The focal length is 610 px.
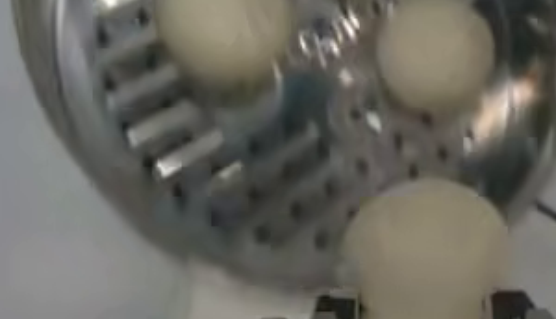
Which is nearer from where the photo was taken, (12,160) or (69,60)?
(69,60)

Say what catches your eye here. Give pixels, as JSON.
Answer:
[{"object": "held bun", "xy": [423, 242]}]

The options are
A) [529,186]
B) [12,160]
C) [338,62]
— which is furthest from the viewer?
[12,160]

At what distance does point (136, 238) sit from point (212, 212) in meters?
0.15

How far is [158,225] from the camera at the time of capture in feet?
1.15

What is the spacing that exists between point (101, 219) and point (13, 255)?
62mm

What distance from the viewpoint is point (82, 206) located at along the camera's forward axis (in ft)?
1.61

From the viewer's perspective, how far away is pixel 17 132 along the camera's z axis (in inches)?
19.46

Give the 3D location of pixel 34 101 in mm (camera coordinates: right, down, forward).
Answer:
(-179, -44, 500)

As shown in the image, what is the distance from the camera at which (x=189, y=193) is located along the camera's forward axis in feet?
1.19

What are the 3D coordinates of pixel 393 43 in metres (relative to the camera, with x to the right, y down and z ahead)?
(0.070, -0.069, 0.360)

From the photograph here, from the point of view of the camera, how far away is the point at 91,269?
0.49 m

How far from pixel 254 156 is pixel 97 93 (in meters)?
0.09

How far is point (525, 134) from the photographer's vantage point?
344mm

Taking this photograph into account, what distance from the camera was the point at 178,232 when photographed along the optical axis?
0.35 m

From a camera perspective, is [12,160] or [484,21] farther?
[12,160]

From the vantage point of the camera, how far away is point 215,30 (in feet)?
1.13

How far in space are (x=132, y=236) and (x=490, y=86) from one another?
0.29 meters
